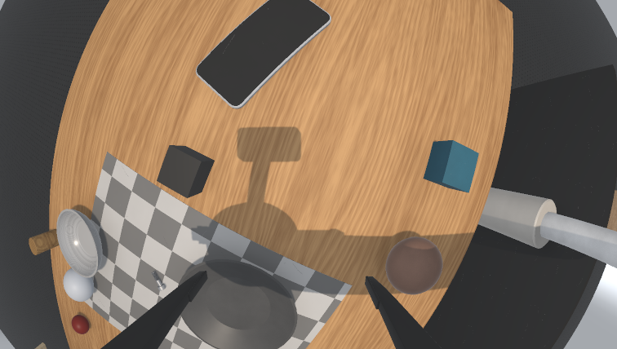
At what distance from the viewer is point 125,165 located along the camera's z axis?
244 mm

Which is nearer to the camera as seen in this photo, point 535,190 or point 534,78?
point 535,190

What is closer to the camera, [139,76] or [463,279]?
[139,76]

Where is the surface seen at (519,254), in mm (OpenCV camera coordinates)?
(449, 168, 348)

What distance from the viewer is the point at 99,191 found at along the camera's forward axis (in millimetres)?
244

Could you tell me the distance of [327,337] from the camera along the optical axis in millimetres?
278

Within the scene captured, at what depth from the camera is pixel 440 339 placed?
0.450 metres

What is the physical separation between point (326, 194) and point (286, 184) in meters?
0.046

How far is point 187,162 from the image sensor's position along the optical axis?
0.693 ft

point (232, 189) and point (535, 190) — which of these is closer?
point (232, 189)

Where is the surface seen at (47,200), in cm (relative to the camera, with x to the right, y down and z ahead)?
(-161.1, 15.4, 83.7)

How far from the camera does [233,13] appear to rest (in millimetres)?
238

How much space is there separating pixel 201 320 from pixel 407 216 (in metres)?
0.297

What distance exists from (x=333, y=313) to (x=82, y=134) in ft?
1.433

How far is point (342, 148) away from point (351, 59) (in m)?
0.106

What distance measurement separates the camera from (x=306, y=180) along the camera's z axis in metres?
0.259

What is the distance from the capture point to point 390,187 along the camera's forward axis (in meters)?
0.265
